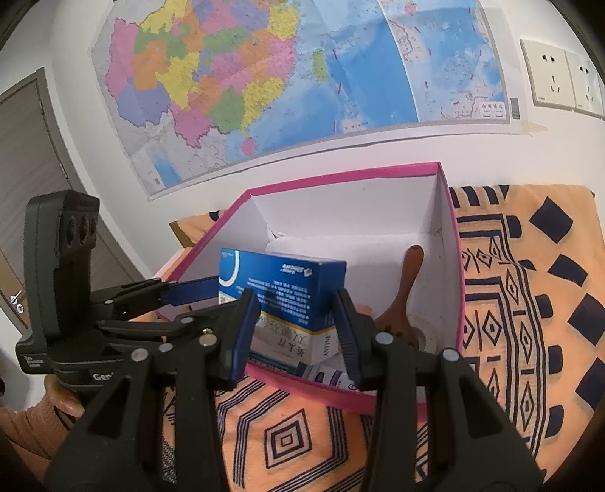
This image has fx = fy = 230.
Compute the depth of the pink box seen at column 340, row 175 in camera coordinates. (Unit: mm) Number only. 284
If you measured straight from the spot at pixel column 277, row 285 to the brown wooden utensil seen at column 407, row 288 with a ruler, what would you get in mm? Number only. 160
Estimate how far from the lens the spot at pixel column 310, row 189 is. (Unit: mm) Number only. 319
whether the brown wooden utensil seen at column 407, row 288 is farther from the viewer than the spot at pixel column 277, row 384 yes
What's the range from the camera to the spot at pixel column 332, row 380 in mm? Number only. 182
How far away does the spot at pixel column 204, row 220 sit from the point where this was shot in mm? Number only. 516
